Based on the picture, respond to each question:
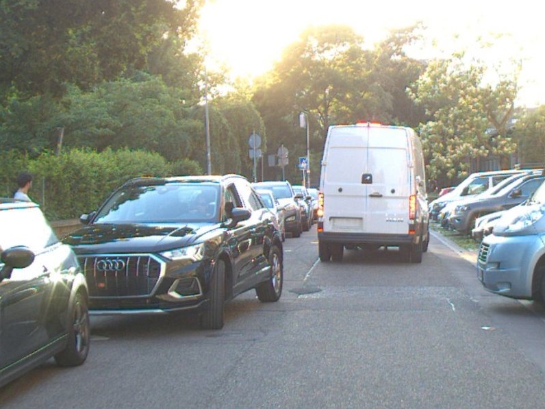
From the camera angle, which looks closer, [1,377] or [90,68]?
[1,377]

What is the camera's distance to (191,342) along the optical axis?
34.8 feet

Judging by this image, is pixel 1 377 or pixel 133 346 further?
pixel 133 346

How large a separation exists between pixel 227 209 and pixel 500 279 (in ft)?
11.0

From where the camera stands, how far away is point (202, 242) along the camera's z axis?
11449mm

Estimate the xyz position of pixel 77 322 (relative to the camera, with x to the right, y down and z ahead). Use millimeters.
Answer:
(-1633, 942, 9518)

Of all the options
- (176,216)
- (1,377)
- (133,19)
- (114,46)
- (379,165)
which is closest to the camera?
(1,377)

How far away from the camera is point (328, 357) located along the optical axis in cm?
939

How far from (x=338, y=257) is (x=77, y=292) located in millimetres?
12933

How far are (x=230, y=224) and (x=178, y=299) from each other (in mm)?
1508

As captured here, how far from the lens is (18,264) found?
8.19m

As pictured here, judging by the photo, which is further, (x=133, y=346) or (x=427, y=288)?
(x=427, y=288)

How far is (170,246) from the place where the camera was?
37.1 ft

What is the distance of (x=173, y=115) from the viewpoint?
4900cm

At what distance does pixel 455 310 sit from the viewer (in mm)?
12975

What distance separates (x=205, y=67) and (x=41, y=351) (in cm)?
7179

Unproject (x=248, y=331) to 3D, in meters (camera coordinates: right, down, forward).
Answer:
(-0.23, 1.23, 11.37)

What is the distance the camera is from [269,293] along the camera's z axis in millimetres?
14360

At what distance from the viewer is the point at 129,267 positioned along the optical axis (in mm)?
11259

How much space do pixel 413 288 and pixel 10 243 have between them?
882 centimetres

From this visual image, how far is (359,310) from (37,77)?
13.5 m

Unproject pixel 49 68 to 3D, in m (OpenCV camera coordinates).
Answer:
(-4.76, -2.78, 24.35)

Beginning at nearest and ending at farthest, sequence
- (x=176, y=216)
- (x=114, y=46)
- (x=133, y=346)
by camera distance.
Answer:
(x=133, y=346) → (x=176, y=216) → (x=114, y=46)
